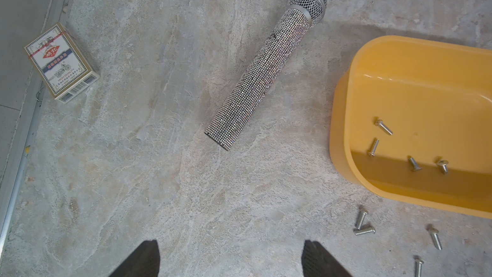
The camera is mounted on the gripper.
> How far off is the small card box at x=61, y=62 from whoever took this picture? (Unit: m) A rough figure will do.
Roughly 0.28 m.
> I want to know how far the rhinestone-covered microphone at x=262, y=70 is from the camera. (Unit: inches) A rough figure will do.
Roughly 10 in.
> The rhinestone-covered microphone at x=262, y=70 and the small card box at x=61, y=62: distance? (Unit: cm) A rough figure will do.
Roughly 26 cm.
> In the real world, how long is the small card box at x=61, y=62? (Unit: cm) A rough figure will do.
Roughly 9 cm.
